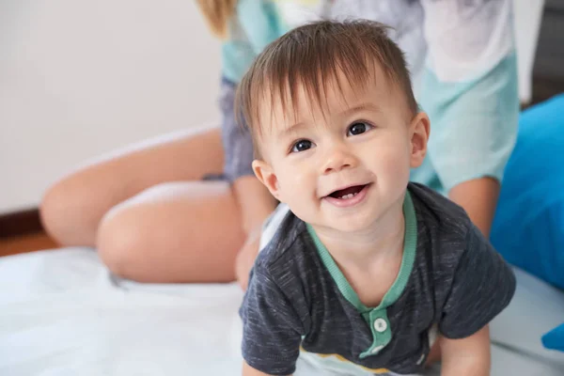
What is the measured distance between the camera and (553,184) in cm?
82

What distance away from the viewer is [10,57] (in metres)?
1.49

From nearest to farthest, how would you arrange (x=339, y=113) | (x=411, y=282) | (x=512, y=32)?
(x=339, y=113), (x=411, y=282), (x=512, y=32)

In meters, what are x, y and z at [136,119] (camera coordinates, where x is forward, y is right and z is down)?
(1.69, -0.43, -0.20)

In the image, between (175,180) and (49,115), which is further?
(49,115)

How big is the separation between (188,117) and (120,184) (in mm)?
742

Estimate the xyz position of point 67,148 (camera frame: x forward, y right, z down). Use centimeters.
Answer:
(163, -61, -11)

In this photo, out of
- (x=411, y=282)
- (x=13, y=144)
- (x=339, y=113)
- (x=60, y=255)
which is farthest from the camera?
(x=13, y=144)

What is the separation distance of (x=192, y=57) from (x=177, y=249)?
922 mm

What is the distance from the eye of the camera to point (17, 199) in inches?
64.4

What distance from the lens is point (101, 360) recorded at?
759 mm

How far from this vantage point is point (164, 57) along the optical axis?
1650mm

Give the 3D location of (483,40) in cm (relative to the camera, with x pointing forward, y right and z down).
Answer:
(74, 26, -19)

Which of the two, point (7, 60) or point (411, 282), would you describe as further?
point (7, 60)

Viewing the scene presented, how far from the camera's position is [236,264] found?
0.87m

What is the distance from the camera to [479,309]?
0.62m

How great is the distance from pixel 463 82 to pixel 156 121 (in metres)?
1.15

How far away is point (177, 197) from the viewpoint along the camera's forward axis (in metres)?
0.96

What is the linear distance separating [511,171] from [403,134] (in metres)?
0.46

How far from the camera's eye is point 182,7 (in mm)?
1629

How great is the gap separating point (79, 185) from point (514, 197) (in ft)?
2.47

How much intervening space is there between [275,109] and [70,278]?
59 cm

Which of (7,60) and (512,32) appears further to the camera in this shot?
(7,60)
